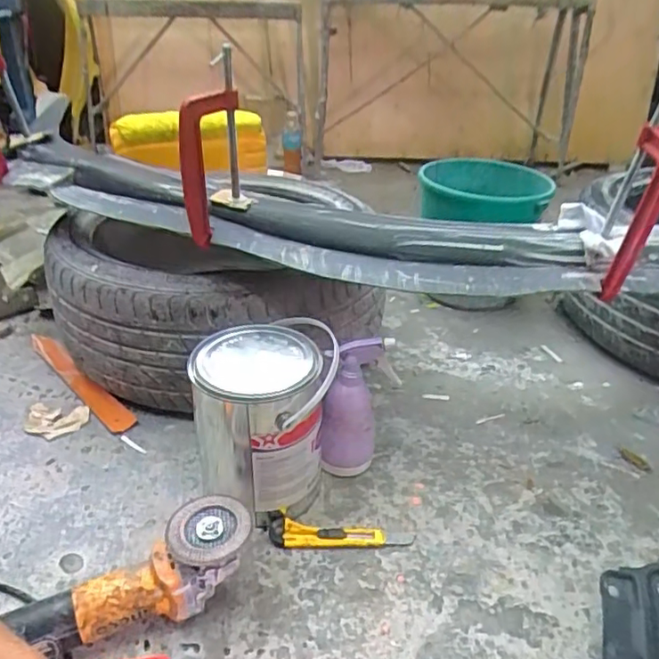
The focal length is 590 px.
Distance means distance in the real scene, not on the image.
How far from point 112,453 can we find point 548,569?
614 millimetres

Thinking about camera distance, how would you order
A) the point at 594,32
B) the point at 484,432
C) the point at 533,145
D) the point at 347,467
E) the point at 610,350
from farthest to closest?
the point at 533,145 → the point at 594,32 → the point at 610,350 → the point at 484,432 → the point at 347,467

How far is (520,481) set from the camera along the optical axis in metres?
0.850

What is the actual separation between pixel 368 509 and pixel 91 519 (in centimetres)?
36.3

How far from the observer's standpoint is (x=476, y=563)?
72.8cm

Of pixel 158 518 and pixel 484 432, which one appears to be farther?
pixel 484 432

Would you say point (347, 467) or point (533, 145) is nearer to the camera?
point (347, 467)

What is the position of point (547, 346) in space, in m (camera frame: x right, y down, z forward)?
(0.434, 0.035, 1.171)

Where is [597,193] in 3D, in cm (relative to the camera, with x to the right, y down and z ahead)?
(57.2, -29.0, 125.5)

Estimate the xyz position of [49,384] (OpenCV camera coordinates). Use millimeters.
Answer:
(-479, 94, 1005)

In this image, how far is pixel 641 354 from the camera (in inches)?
41.87

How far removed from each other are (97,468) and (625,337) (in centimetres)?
92.3

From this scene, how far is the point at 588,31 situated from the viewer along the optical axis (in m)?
2.069

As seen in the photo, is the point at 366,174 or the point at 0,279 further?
the point at 366,174

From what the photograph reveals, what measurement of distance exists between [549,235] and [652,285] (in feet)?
0.460

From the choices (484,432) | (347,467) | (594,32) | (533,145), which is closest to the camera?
(347,467)

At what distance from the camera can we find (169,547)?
24.49 inches

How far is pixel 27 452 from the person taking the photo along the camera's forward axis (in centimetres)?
86.3

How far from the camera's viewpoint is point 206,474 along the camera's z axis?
82.3 centimetres

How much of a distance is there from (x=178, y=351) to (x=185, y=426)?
0.133 meters

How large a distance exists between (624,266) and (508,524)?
0.363m

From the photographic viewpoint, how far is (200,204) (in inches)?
31.14

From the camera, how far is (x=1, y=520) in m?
0.757
